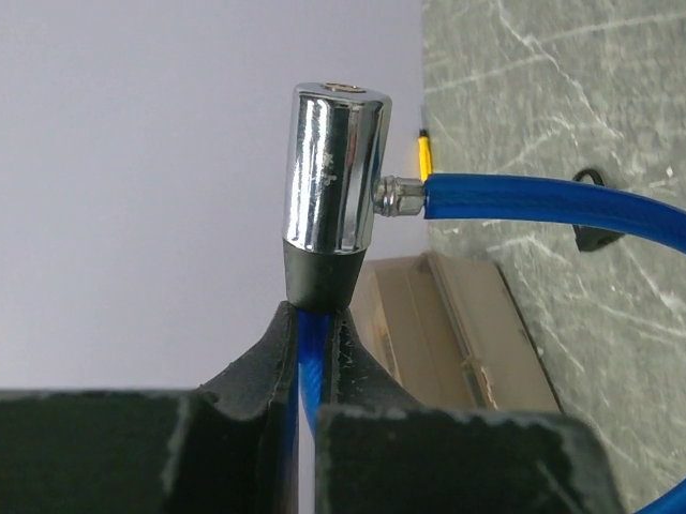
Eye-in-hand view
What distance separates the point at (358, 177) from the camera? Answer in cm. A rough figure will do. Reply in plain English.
It's 11cm away.

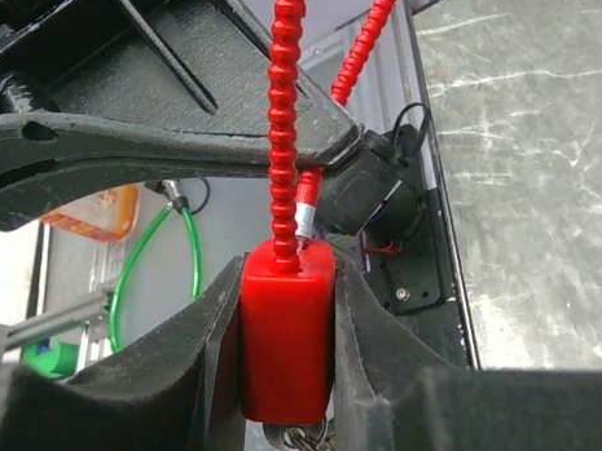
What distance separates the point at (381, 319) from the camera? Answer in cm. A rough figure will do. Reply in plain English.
It's 10cm away.

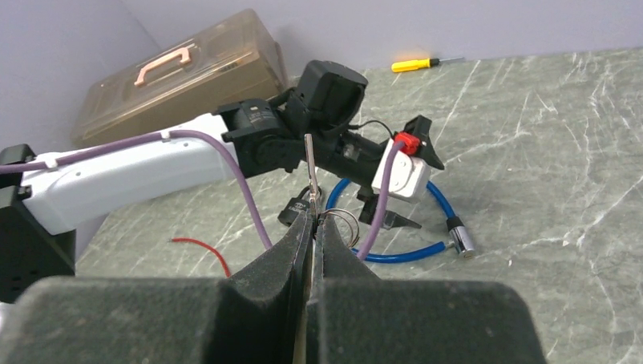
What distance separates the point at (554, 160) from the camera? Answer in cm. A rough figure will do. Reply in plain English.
It's 52cm away.

